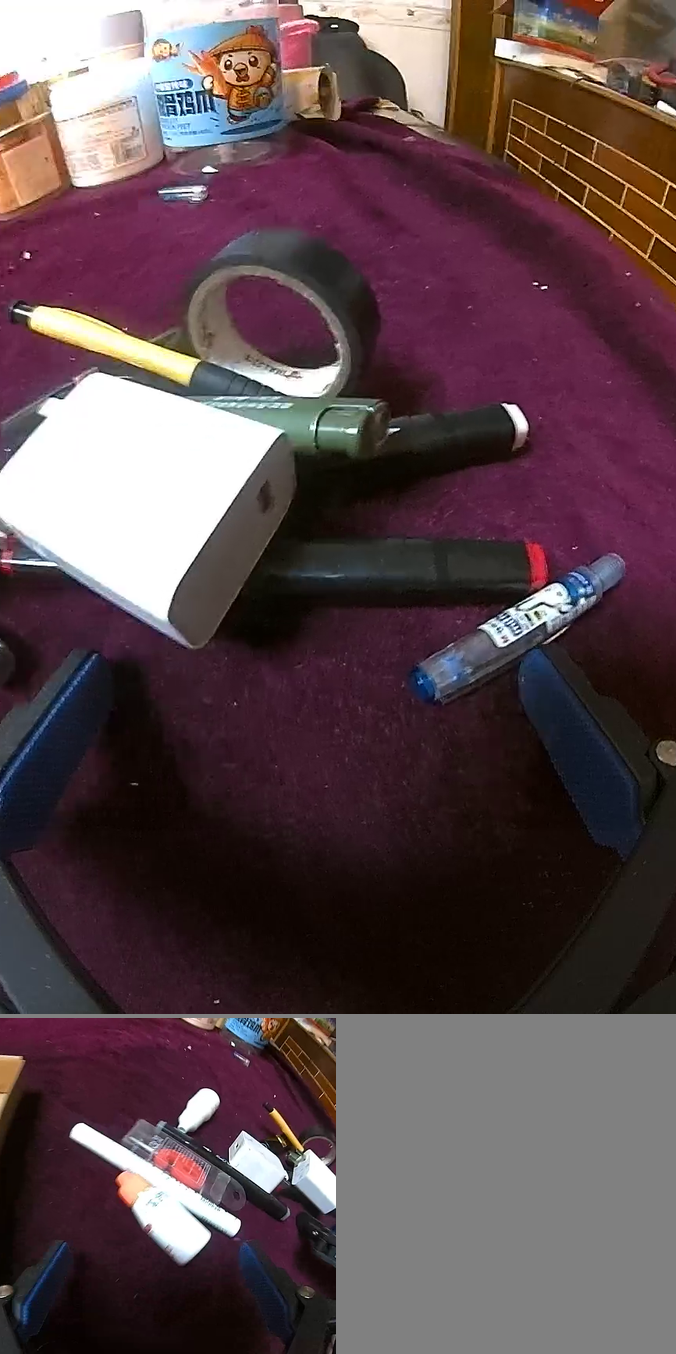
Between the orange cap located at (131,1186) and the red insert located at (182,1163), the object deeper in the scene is the red insert.
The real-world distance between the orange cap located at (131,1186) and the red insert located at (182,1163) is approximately 46 mm.
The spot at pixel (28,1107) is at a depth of 162 mm.
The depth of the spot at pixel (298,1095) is 385 mm.
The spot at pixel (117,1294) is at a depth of 128 mm.
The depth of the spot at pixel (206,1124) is 231 mm.
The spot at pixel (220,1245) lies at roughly 171 mm from the camera.
